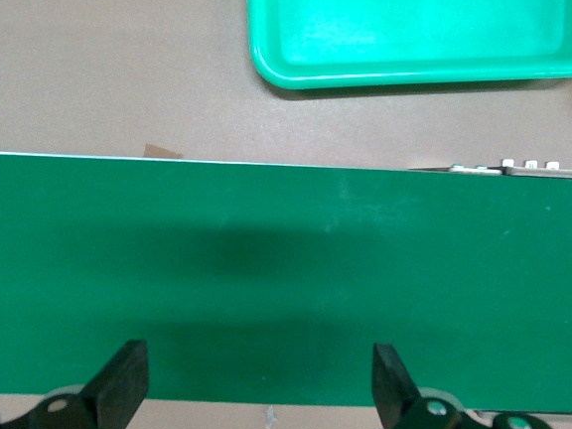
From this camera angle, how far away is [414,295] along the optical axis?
234 millimetres

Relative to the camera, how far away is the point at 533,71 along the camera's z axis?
26.3cm

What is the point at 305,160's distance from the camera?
29.5 centimetres

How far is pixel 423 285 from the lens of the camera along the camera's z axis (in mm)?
234

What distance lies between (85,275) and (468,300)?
0.23 metres

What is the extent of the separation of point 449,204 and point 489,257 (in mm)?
42

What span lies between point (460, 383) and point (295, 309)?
0.380ft

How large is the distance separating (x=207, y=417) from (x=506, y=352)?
0.23 metres

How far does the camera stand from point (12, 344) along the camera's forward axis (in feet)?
0.77

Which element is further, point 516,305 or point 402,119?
point 402,119

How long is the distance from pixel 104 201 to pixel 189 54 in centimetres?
13.1

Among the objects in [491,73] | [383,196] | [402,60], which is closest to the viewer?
[383,196]

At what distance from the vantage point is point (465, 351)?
0.783ft

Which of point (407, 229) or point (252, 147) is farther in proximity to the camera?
point (252, 147)

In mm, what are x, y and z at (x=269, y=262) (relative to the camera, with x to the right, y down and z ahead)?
(-10, 29, 231)

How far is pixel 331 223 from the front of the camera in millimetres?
229

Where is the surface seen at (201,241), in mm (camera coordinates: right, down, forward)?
(-50, 16, 229)

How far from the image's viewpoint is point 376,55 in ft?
0.93

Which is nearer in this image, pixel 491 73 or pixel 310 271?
pixel 310 271

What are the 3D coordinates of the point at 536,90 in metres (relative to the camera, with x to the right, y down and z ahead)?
(0.192, -0.094, 0.289)

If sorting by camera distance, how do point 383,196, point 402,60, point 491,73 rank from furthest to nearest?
1. point 402,60
2. point 491,73
3. point 383,196

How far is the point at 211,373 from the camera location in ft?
0.78

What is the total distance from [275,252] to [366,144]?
0.12 m
